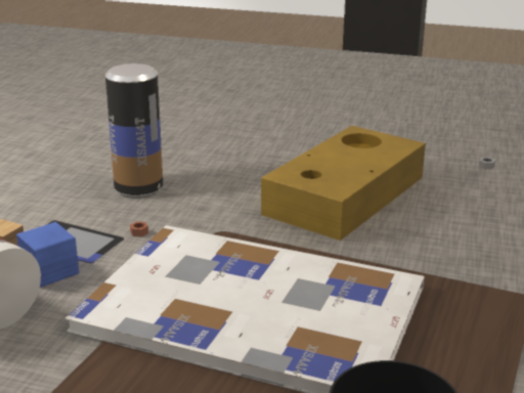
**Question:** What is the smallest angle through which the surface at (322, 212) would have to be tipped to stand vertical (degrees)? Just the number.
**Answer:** 0

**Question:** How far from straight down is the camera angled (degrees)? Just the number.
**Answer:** 64

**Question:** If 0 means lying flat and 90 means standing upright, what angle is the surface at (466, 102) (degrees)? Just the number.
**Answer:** 0

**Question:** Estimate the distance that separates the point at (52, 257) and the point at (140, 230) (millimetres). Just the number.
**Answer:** 107

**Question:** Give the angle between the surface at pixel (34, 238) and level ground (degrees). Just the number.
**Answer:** 0

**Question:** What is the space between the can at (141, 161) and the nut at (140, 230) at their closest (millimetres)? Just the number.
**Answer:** 67

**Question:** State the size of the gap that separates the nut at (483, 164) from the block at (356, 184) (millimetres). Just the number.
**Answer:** 79

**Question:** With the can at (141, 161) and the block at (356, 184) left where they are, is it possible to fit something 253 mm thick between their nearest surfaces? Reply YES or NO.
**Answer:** NO.

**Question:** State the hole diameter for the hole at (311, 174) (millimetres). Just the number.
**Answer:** 22

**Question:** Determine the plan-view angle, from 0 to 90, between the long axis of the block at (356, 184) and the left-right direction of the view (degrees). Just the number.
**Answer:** 55

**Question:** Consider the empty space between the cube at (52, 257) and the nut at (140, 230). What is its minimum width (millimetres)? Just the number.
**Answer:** 73

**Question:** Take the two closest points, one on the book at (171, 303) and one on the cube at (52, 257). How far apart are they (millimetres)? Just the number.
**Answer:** 41

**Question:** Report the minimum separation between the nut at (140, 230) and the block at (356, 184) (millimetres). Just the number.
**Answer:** 117

